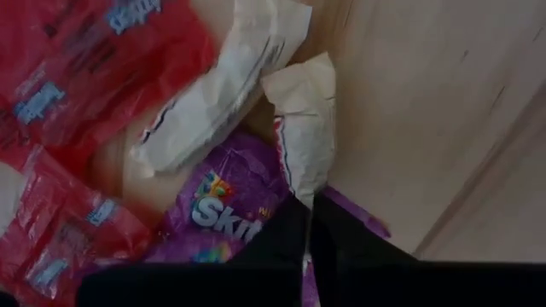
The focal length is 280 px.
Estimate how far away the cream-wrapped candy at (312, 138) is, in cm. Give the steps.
Physical span: about 4.1 cm
Edges: (295, 64), (324, 184)
Span in the image = sqrt((324 - 295)^2 + (184 - 64)^2) = 123 px
Depth = focal length * physical span / span in the image = 280 * 4.1 / 123 = 9.3 cm
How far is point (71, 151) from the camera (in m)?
0.116
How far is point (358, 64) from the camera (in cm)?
9.7
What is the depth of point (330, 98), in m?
0.092
